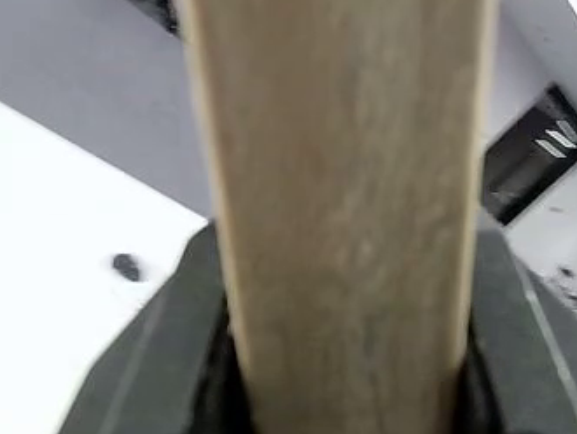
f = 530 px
Operator: From this vantage point, how far off is the leg located at [334, 88]?
A. 4.9 cm
B. 22.8 cm
C. 10.5 cm
Robot: A.
Operator: Find the distance between the surface at [368, 212] and the camera.
A. 1.2 cm
B. 0.6 cm
C. 5.1 cm
D. 2.5 cm
Robot: C.
Operator: The surface at [460, 41] is how far from the camera?
A. 4.7 cm
B. 9.6 cm
Robot: A.
Operator: What distance is the surface at [382, 415] from the camera at?
A. 1.7 cm
B. 5.9 cm
C. 0.9 cm
D. 3.2 cm
Robot: B.
Operator: For this image, determine the depth of the surface at [184, 375].
A. 12.1 cm
B. 5.5 cm
Robot: B.
Operator: From where this photo was taken, how far away is the surface at [429, 58]?
A. 10.4 cm
B. 4.8 cm
Robot: B.
Operator: Work out how far the surface at [149, 394] is from the camera's viewpoint.
A. 5.4 cm
B. 8.6 cm
Robot: A.
Operator: Estimate the distance between the camera and the surface at [331, 294].
A. 3.5 cm
B. 5.4 cm
C. 2.2 cm
D. 1.4 cm
Robot: B.
